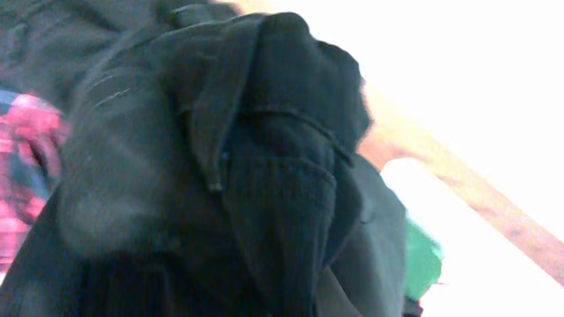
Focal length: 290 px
From where the picture was taken, pixel (389, 40) is about 46 centimeters away.
Between pixel (427, 232) and pixel (9, 111), the greater distance from the camera belongs to pixel (427, 232).
Measured in 3D, the distance from pixel (427, 232) to pixel (9, 111) is 53 centimeters.
Pixel (404, 89) sits 52 centimeters from the camera.
The camera sees pixel (42, 114) at a depth of 29 centimeters.
Pixel (510, 184) is at a depth of 59 centimeters.
The actual distance between pixel (389, 40) and pixel (522, 33) is close to 17 centimeters.
The estimated distance from pixel (404, 89) to pixel (510, 184) is 32 centimeters.
